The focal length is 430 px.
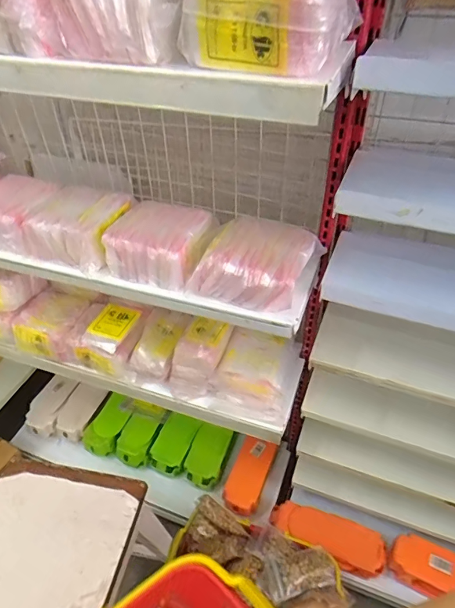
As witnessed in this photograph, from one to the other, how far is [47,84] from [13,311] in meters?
0.706

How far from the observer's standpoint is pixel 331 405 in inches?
37.76

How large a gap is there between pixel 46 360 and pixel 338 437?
763mm

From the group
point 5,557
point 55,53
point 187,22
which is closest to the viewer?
point 187,22

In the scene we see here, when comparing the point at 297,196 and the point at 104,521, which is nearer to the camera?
the point at 104,521

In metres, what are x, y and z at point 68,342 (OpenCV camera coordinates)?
(-0.393, 0.095, 1.067)

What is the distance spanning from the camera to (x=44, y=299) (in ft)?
3.905

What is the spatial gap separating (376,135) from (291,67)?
1.619ft

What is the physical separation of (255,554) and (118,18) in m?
1.122

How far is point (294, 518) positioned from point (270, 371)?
49.4cm

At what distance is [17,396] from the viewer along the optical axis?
151.3cm

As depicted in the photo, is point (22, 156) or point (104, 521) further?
point (22, 156)

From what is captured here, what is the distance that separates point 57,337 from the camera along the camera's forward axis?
1.075m

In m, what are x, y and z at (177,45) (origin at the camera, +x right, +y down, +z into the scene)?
(-0.059, -0.302, 0.504)

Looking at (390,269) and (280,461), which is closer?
(390,269)

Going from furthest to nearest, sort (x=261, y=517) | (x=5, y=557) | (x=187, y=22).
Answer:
(x=261, y=517), (x=5, y=557), (x=187, y=22)

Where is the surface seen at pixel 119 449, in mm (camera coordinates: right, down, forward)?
(-346, 467, 1385)

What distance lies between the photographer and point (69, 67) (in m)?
0.559

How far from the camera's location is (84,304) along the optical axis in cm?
119.2

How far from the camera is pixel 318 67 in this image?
487 millimetres

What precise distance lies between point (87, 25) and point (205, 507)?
105.8 centimetres

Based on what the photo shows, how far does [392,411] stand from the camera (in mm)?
894

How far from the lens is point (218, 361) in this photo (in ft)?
3.140
